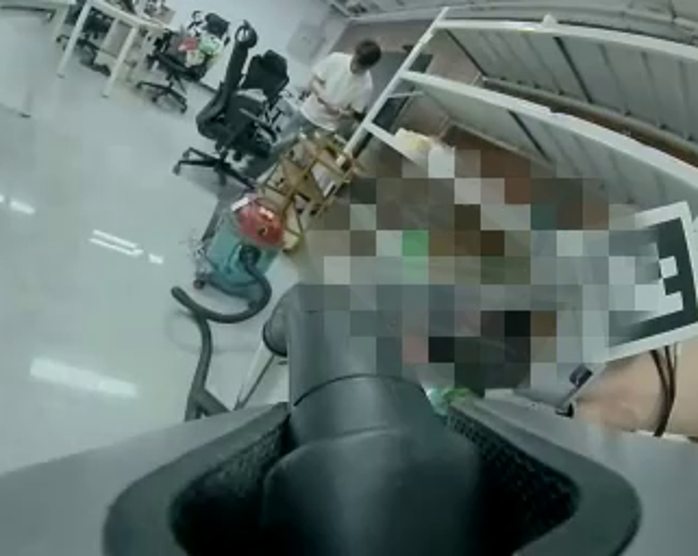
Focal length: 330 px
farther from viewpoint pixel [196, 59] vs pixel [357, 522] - pixel [196, 59]
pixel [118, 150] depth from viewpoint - 1.9 m
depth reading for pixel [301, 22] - 4.7 m
